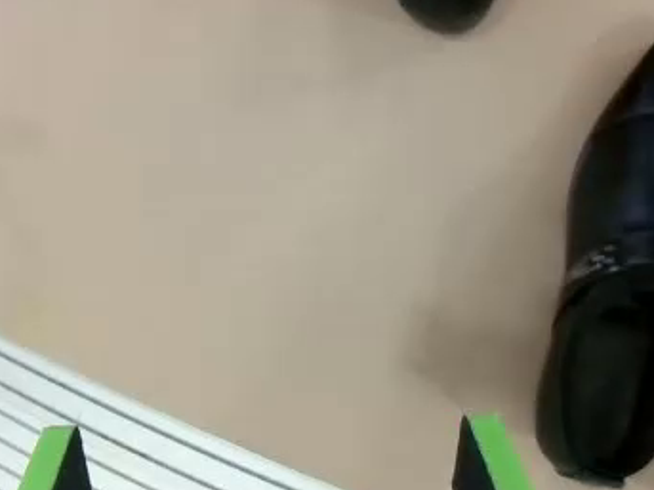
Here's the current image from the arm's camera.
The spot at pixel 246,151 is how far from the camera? approx. 45 cm
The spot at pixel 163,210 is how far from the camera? approx. 46 cm
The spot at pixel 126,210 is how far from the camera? approx. 46 cm
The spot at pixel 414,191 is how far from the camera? approx. 43 cm
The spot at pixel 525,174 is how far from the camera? approx. 42 cm
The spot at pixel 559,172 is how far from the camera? approx. 41 cm
